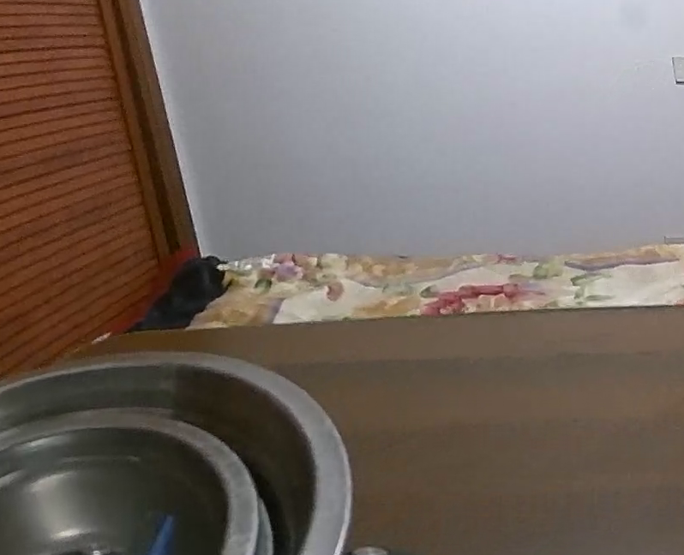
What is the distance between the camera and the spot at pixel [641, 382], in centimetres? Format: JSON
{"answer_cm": 31.3}
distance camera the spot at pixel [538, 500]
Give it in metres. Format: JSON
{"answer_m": 0.238}
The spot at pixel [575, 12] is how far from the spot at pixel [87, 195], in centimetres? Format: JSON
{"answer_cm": 158.6}
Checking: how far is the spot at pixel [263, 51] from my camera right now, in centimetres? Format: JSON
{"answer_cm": 216.7}
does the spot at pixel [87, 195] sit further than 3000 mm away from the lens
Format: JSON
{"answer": false}
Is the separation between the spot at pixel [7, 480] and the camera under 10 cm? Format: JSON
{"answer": false}
